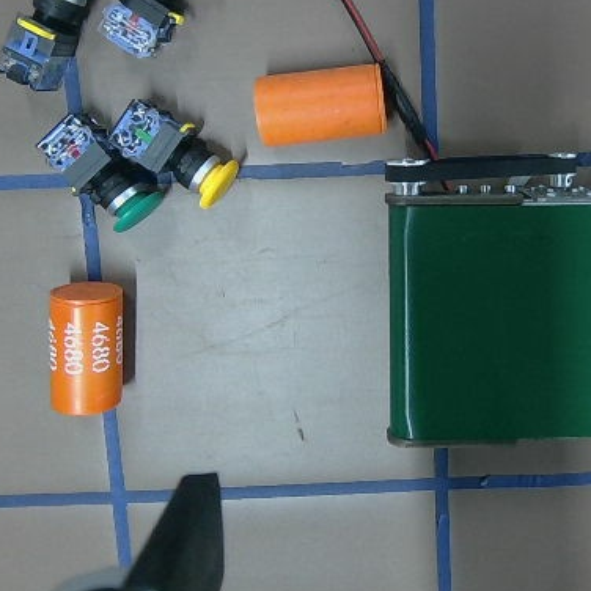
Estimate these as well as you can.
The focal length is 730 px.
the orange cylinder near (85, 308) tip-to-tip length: 88 mm.
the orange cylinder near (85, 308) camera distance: 479 mm.
